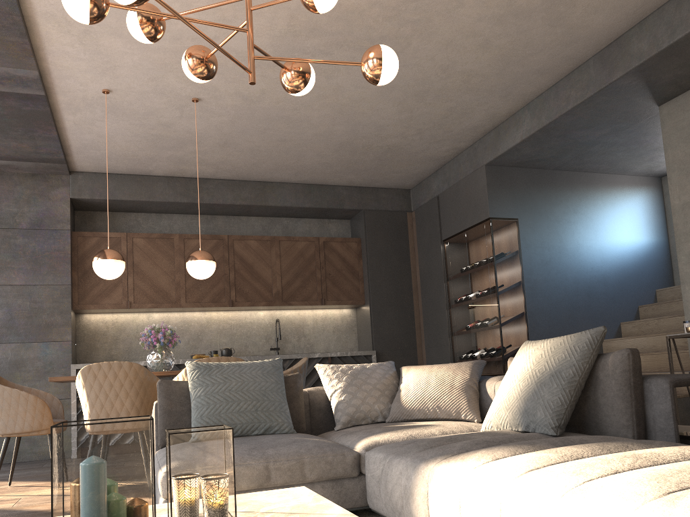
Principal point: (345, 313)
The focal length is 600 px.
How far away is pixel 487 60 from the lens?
4.68 meters

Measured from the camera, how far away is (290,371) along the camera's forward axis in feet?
15.3

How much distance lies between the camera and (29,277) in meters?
6.20

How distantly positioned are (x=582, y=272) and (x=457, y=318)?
142 centimetres

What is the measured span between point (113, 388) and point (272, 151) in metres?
3.38

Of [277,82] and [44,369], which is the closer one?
[277,82]

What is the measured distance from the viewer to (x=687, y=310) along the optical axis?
480 cm

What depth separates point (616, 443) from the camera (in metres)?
1.86

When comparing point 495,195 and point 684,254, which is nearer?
point 684,254

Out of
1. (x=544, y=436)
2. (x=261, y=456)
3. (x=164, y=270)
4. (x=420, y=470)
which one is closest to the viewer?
(x=420, y=470)

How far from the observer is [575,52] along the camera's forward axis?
4.65 meters

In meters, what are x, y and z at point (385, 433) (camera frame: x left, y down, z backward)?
(-0.19, 0.57, -2.82)

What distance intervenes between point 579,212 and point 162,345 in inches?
182

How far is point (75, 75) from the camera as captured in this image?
454 cm

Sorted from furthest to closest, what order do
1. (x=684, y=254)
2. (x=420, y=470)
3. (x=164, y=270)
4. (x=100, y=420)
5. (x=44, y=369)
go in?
1. (x=164, y=270)
2. (x=44, y=369)
3. (x=684, y=254)
4. (x=420, y=470)
5. (x=100, y=420)

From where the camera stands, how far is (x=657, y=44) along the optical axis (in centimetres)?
414

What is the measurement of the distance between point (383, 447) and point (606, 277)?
4.94m

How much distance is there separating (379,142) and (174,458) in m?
5.32

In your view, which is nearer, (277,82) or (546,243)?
(277,82)

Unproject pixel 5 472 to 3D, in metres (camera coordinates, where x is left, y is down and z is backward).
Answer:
(2.99, 1.40, -5.25)

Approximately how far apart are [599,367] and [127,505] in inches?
71.7

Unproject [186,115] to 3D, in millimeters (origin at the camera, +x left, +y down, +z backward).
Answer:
(1410, -1764, -5310)

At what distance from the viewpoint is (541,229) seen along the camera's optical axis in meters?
6.32
